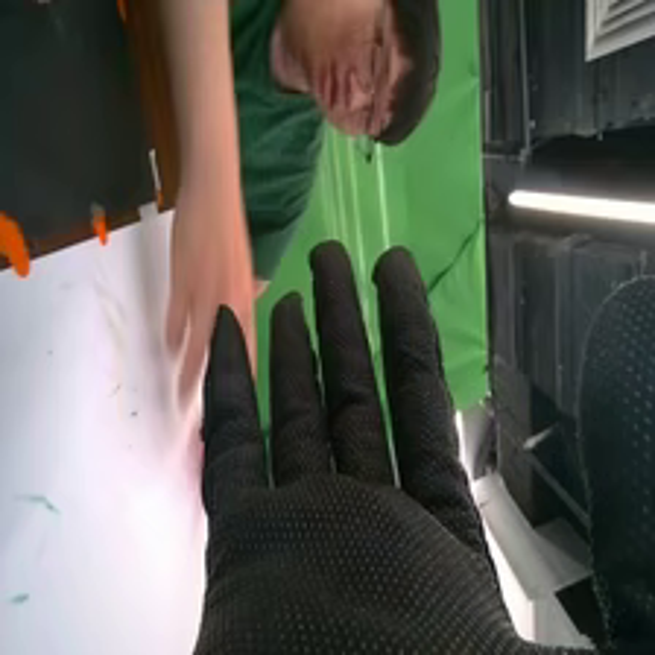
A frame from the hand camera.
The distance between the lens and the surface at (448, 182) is 5 ft.
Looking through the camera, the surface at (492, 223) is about 10 ft away.
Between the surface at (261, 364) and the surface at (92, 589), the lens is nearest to the surface at (92, 589).
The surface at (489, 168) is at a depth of 10 ft.
